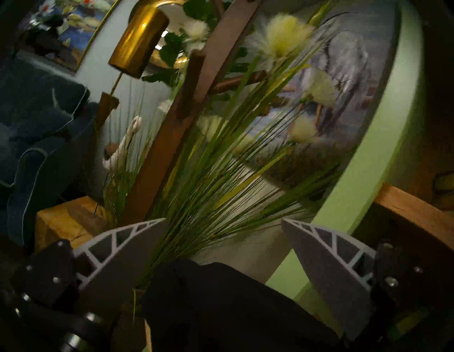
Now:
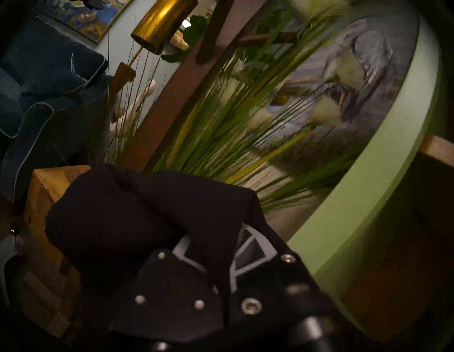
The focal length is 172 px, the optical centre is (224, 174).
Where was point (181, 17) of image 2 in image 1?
[155, 39]
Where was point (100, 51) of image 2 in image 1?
[79, 80]
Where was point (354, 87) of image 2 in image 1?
[327, 104]
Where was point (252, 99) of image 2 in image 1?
[234, 134]
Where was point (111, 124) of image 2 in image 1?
[105, 161]
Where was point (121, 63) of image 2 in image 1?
[103, 93]
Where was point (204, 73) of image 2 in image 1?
[187, 126]
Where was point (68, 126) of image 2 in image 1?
[62, 163]
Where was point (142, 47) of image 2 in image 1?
[121, 73]
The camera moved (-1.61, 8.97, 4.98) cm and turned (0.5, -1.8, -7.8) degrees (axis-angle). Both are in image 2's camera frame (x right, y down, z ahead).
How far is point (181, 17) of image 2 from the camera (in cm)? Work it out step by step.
Same point in image 1: (155, 39)
Lens distortion: too large to triangulate
Depth by eye ~ 89.0 cm
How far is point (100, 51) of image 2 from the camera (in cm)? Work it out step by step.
Same point in image 1: (79, 80)
Lens distortion: too large to triangulate
Depth by eye ~ 121.2 cm
